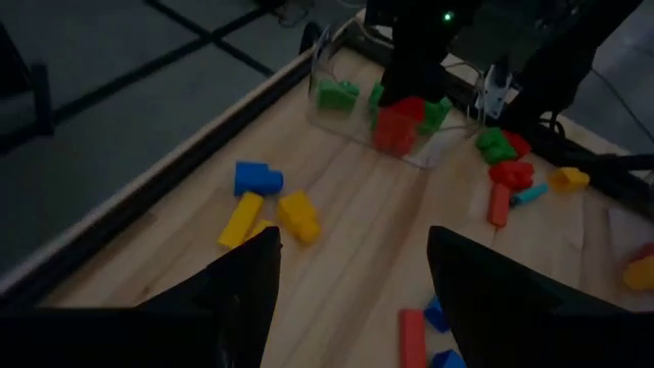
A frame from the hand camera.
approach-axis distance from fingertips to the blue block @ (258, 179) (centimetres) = 28
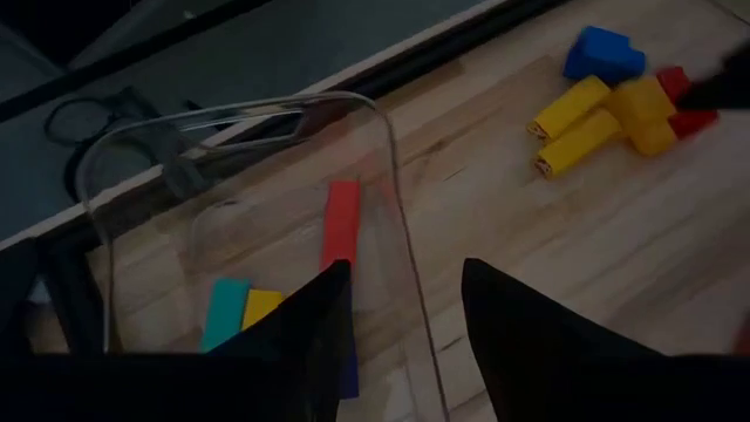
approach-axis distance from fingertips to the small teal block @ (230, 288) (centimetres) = 14
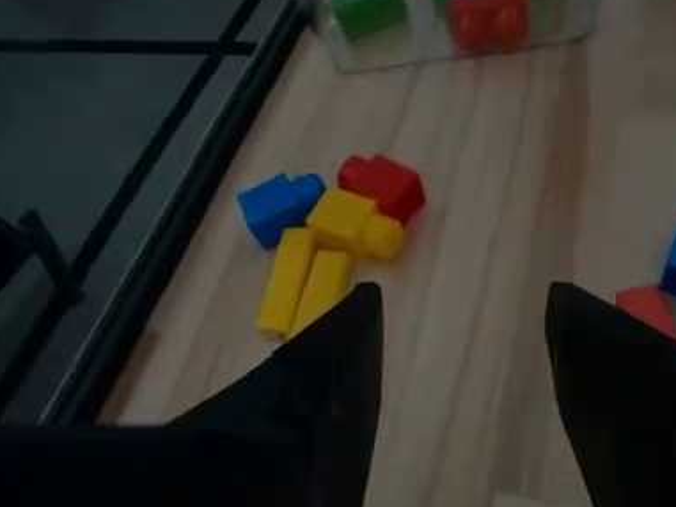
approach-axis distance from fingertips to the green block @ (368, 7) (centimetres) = 43
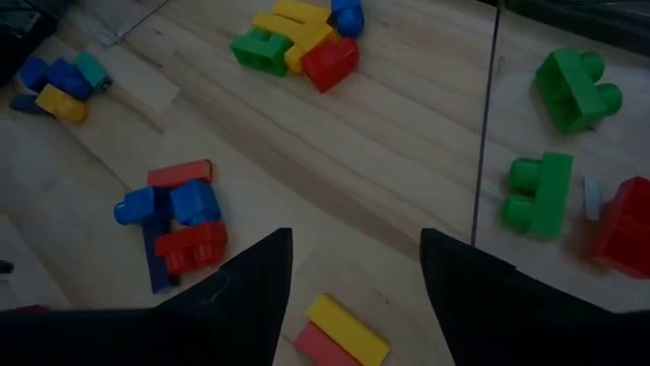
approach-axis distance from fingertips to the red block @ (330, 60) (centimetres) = 27
